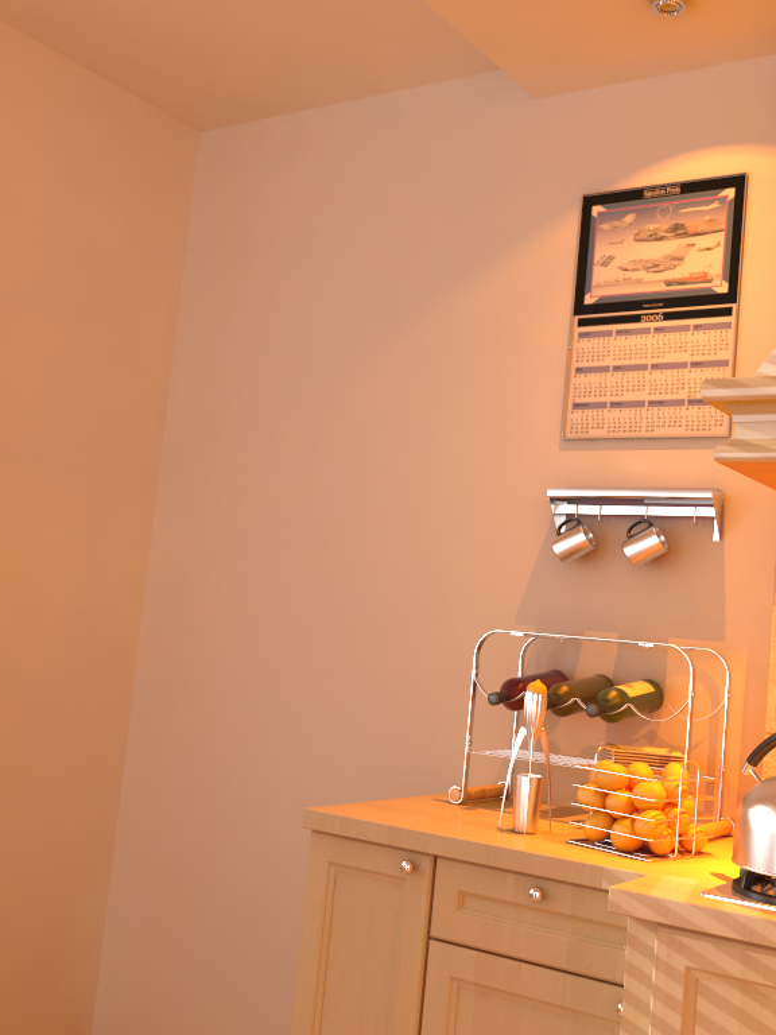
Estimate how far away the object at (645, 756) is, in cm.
245.2
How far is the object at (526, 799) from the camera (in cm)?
226.9
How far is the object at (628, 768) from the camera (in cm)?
245.1
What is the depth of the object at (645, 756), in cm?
245.3
